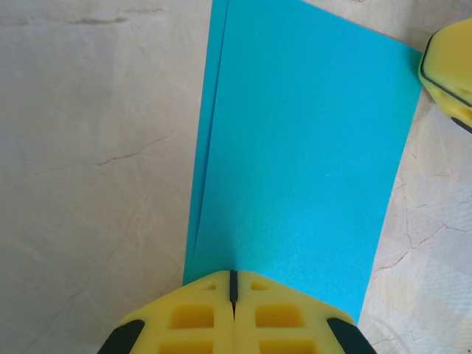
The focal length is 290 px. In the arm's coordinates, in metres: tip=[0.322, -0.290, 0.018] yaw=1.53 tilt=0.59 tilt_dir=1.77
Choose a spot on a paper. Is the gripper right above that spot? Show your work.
Paper: at (318, 91)
Where the gripper would land: (230, 283)
Gap right in the image ≈ 0.032 m
Gap up in the image ≈ 0.059 m
Image right, in the arm's axes = (cos(yaw), sin(yaw)) = (cos(1.53), sin(1.53)) = (0.041, 0.999)
Image up, in the arm's axes = (-sin(yaw), cos(yaw)) = (-0.999, 0.041)
Move = gap right × image right + gap up × image up = 0.032 × (0.041, 0.999) + 0.059 × (-0.999, 0.041) = (-0.058, 0.034) m
New position = tip + move = (0.322, -0.290) + (-0.058, 0.034) = (0.264, -0.256) m
Length of the move = √((-0.058)² + 0.034²) = 0.067 m
Lined up (within 0.02 m)? 0.067 ≥ 0.02, so no
